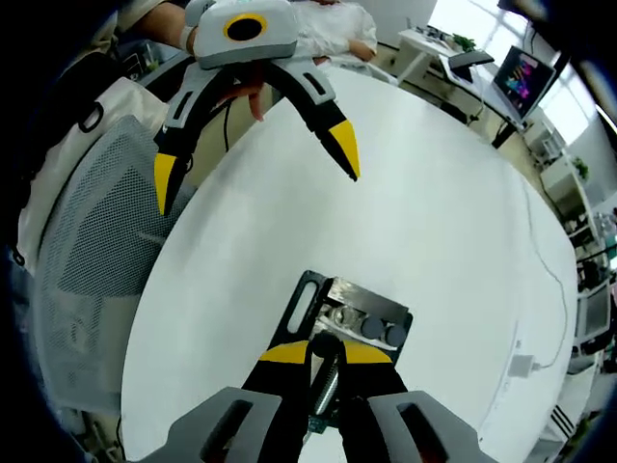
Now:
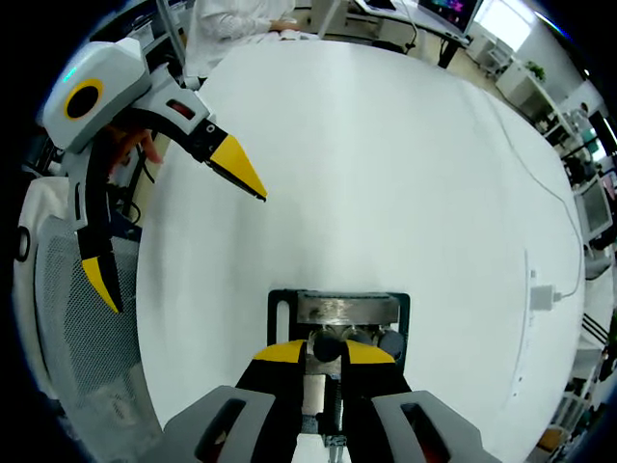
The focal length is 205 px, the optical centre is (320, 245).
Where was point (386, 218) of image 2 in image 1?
[414, 249]
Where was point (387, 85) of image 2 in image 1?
[448, 147]
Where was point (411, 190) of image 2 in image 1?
[440, 236]
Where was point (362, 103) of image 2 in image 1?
[425, 155]
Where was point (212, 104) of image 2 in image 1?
hidden
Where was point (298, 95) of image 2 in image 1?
[378, 128]
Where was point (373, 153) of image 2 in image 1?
[421, 197]
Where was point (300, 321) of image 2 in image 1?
[330, 296]
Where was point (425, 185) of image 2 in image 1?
[452, 237]
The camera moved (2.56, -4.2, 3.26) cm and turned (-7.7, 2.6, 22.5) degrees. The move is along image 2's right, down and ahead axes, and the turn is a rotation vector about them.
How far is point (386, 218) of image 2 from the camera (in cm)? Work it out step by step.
Same point in image 1: (414, 249)
Lens distortion: too large to triangulate
Depth ≈ 20.6 cm
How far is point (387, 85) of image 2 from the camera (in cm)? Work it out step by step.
Same point in image 1: (448, 147)
Lens distortion: too large to triangulate
Depth ≈ 25.2 cm
